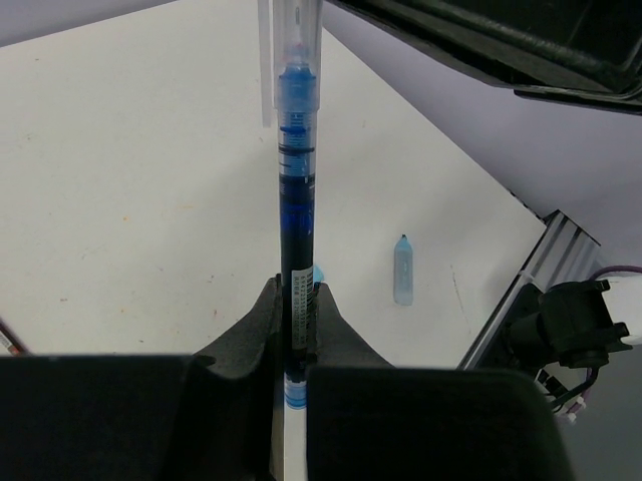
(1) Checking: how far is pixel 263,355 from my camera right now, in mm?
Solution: About 79mm
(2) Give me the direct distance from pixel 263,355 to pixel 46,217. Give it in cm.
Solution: About 44.5cm
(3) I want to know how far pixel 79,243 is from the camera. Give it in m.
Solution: About 0.419m
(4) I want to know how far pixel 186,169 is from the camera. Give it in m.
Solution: About 0.500m
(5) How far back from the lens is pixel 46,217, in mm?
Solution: About 419mm
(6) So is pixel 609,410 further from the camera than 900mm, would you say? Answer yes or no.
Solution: No
